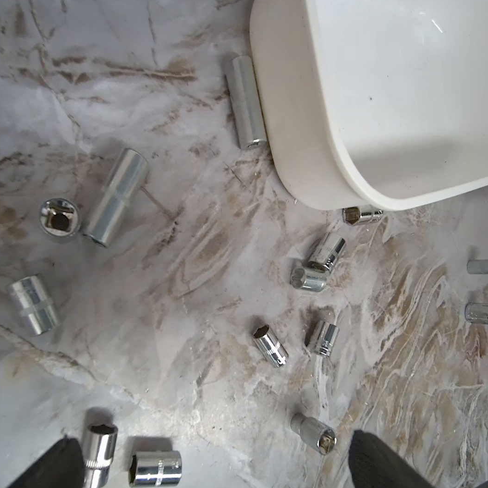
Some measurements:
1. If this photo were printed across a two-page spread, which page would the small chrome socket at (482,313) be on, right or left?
right
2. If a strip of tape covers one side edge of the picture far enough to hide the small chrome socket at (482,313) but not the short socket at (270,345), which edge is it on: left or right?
right
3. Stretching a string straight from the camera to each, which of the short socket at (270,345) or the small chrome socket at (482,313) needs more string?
the small chrome socket
